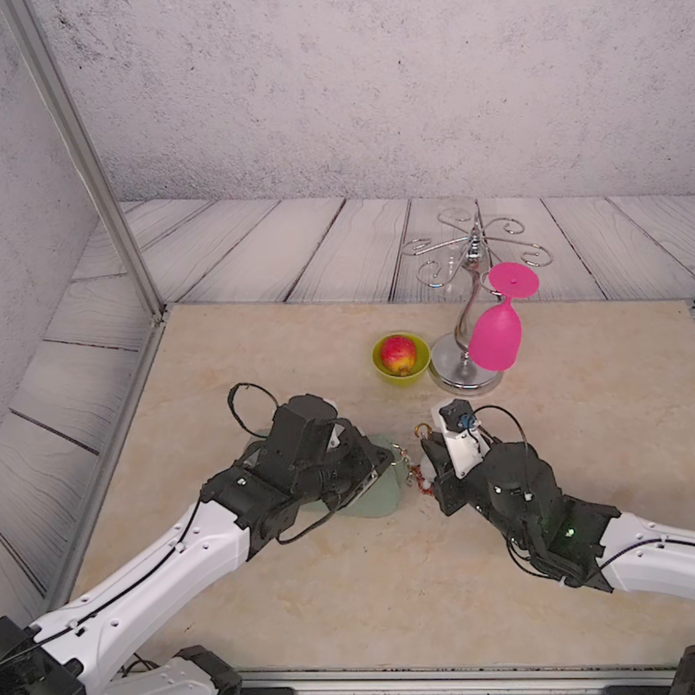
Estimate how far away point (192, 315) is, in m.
1.241
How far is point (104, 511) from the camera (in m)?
0.945
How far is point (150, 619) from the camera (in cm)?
47.3
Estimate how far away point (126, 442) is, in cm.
103.3
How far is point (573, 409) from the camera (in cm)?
107.0
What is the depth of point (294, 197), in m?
1.076
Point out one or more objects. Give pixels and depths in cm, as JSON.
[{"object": "silver metal glass rack", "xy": [473, 239], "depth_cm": 90.6}, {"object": "pink plastic wine glass", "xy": [497, 332], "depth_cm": 91.1}]
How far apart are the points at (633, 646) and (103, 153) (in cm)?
114.1
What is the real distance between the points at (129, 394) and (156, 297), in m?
0.220
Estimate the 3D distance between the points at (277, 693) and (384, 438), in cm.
35.6
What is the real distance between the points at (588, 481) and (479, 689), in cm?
36.9
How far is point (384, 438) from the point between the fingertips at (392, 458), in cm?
2.9
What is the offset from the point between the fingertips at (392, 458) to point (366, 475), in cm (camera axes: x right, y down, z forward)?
-2.9, 0.1, -10.3
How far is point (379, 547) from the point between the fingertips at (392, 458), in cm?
18.2
